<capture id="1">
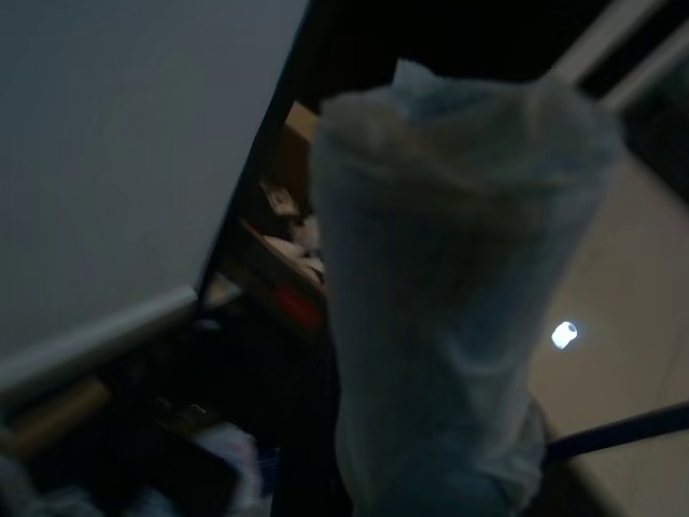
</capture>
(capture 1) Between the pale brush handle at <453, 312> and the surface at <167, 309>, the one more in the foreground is the pale brush handle at <453, 312>.
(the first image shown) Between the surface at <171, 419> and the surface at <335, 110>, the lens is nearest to the surface at <335, 110>.
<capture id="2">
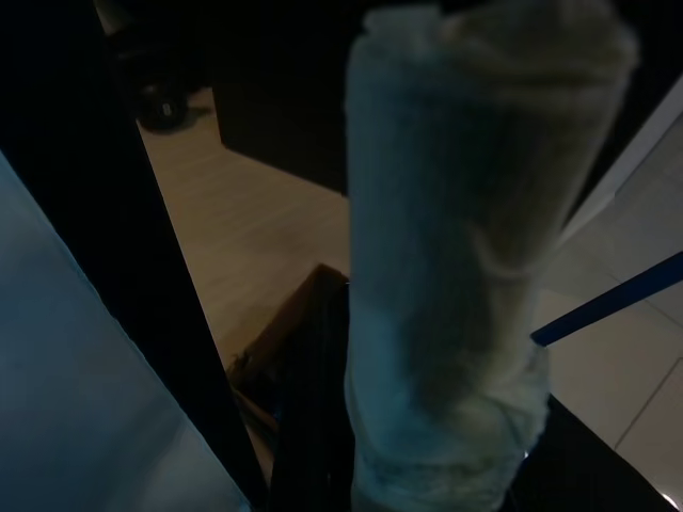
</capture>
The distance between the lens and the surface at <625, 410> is 89 cm.
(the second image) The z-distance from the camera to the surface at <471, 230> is 11 cm.
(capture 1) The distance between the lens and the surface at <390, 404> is 8 cm.
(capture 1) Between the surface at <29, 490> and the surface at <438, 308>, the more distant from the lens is the surface at <29, 490>.
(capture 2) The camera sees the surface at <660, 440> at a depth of 86 cm.
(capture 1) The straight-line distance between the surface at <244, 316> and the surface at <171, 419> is 23 cm.
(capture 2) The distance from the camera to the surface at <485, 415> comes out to 8 cm.
